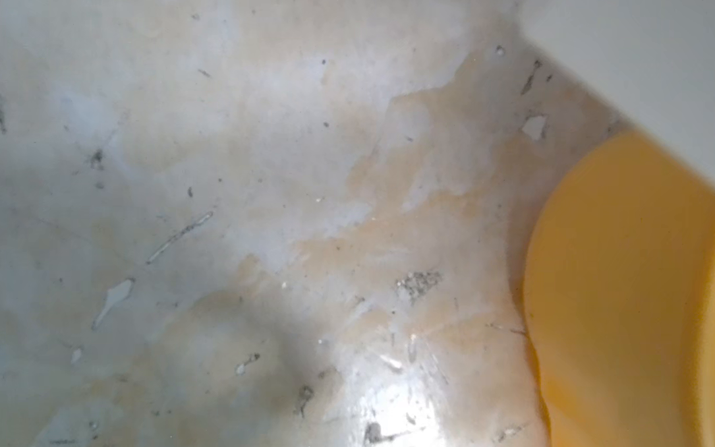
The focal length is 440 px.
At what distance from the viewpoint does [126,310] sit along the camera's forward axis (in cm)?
11.0

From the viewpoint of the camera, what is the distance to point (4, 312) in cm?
10.5

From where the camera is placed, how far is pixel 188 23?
0.357 ft

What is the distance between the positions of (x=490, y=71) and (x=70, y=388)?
0.14 metres

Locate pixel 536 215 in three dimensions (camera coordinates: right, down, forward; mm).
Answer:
(50, -2, 128)

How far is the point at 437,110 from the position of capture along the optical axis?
121 mm

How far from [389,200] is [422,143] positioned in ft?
0.06

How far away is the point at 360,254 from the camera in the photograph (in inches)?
4.71

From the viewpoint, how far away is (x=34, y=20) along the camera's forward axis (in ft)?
0.34

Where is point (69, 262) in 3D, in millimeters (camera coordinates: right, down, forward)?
(-72, 9, 107)

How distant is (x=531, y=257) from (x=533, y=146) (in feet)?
0.10

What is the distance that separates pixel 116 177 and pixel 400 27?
0.269 feet

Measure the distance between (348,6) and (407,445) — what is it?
0.11 meters

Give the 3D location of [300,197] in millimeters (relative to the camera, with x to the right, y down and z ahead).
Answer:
(-15, -6, 116)

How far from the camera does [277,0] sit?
4.42 inches

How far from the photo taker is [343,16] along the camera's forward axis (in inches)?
4.55

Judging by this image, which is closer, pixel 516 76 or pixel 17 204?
pixel 17 204

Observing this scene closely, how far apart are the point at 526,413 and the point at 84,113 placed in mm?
141

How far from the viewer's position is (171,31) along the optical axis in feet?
0.36
